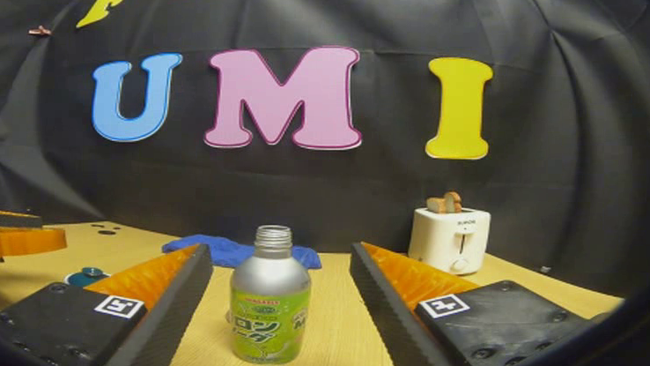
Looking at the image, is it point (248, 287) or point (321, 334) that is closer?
point (248, 287)

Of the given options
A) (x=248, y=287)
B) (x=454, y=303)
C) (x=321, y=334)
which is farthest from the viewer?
(x=321, y=334)

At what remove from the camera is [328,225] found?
64.1 cm

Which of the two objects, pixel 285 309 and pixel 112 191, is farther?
pixel 112 191

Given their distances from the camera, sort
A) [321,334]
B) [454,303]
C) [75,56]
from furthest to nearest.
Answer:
[75,56] → [321,334] → [454,303]

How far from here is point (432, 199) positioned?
60.9 cm

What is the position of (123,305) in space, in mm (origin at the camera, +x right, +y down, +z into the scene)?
(-66, 52, 62)

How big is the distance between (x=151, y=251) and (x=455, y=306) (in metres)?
0.65

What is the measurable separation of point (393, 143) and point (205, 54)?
1.815 ft

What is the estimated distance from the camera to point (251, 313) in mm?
196

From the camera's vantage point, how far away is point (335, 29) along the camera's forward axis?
58.1cm

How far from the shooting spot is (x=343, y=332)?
309mm

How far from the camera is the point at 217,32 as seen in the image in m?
0.57

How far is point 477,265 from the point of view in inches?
18.81

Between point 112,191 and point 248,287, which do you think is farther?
point 112,191

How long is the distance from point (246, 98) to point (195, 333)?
0.57 metres

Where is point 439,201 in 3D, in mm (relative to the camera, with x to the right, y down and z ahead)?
(272, 54, 584)

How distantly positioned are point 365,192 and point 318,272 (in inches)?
9.28

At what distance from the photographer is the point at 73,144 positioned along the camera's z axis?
0.53 m

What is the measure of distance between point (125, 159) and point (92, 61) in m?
0.40

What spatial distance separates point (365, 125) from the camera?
0.61 meters

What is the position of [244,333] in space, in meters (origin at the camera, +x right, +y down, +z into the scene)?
(-0.067, 0.166, 0.203)

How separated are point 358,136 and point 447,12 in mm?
555
